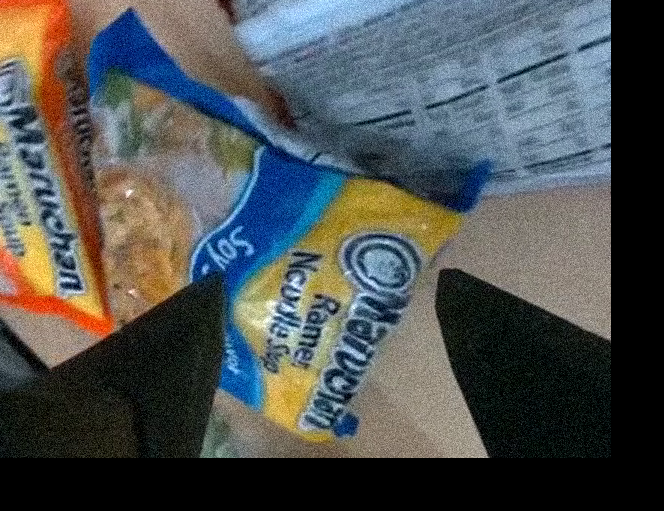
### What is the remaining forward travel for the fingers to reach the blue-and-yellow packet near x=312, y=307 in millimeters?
13

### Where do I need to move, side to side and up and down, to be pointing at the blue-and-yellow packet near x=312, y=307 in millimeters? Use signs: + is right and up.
(-3, -13)

